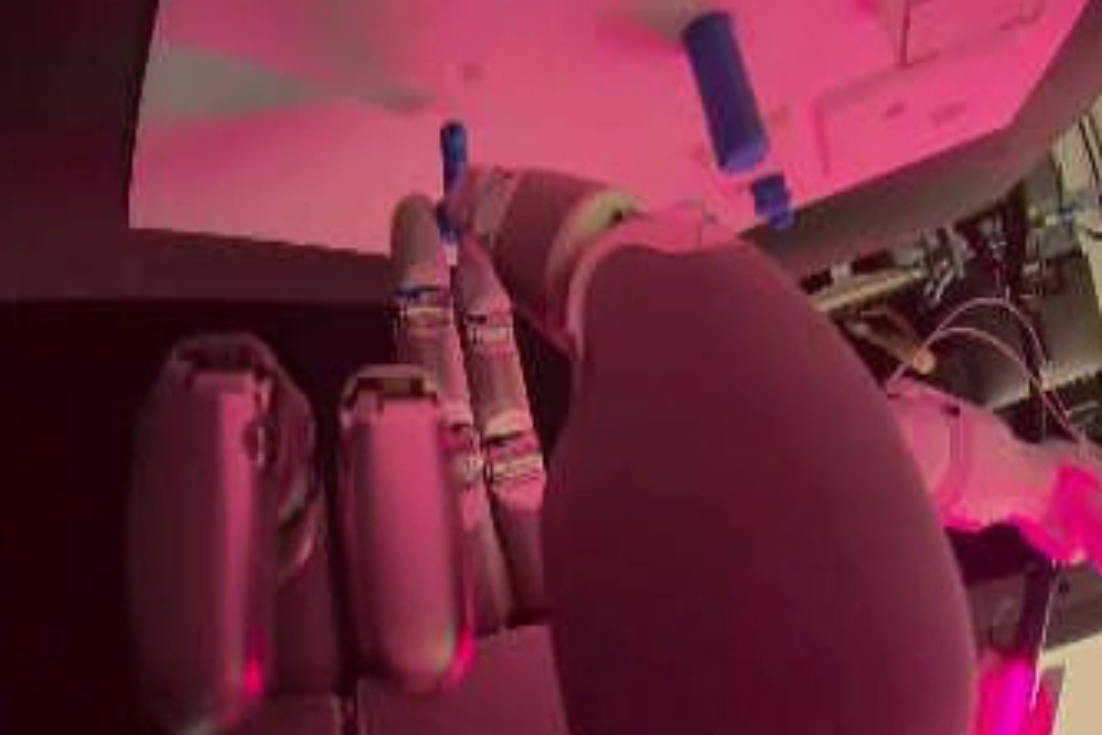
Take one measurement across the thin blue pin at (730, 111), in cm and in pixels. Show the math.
Physical span ≈ 4.1 cm
Edge pixels: (702, 18), (748, 170)
Span in the image = √((748 − 702)² + (170 − 18)²) = 159 px
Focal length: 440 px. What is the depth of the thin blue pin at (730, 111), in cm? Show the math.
Distance from the camera = focal length × physical span / span in the image = 440 × 4.1 / 159 = 11.3 cm
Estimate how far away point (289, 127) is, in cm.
11.2
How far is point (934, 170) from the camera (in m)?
0.315
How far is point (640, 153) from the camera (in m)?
0.200
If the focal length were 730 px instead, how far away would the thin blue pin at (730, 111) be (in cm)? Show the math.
Distance from the camera = focal length × physical span / span in the image = 730 × 4.1 / 159 = 18.8 cm
